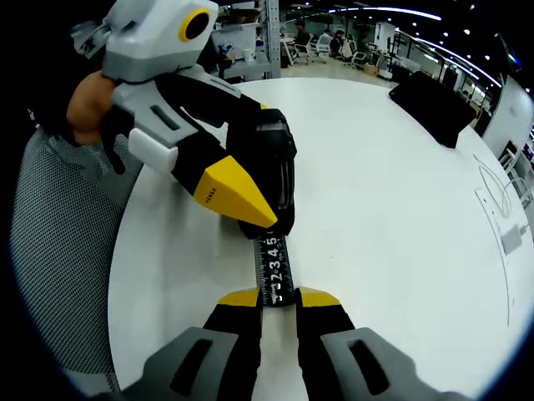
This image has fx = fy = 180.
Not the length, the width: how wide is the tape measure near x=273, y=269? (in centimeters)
The width across the tape measure near x=273, y=269 works out to 2.4 cm.
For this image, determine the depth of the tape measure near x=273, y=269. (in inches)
From the viewpoint of this photo, the tape measure near x=273, y=269 is 4.8 in away.
